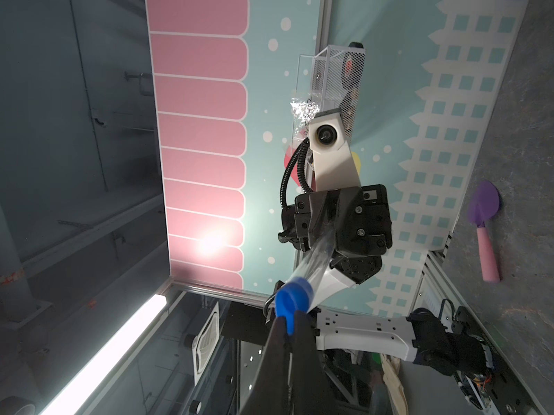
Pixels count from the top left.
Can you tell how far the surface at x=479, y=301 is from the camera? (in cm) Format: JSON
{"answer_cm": 48.7}
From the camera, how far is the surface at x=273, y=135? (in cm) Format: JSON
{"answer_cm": 71.2}
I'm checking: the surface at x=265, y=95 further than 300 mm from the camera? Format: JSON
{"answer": true}
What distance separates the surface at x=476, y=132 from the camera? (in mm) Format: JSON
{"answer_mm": 595}
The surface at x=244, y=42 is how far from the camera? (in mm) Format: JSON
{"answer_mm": 644}
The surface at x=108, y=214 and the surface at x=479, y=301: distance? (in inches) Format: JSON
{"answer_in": 112.6}
